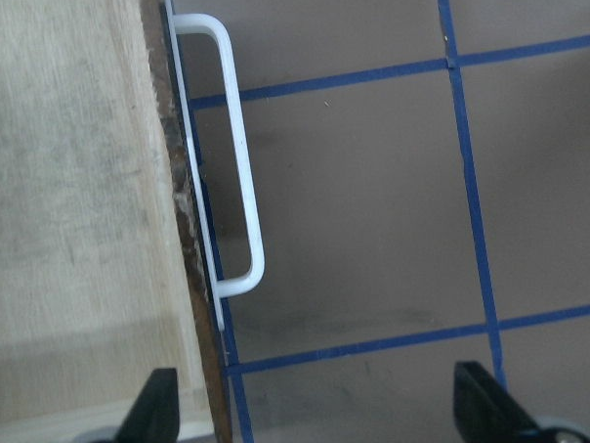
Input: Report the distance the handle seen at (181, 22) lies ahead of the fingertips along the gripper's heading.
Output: About 11.5cm
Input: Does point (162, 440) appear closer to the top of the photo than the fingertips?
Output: No
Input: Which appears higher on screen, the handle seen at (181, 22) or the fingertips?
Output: The handle seen at (181, 22)
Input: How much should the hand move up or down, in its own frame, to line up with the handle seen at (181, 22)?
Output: Up 15.3cm
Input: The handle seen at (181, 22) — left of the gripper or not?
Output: Yes
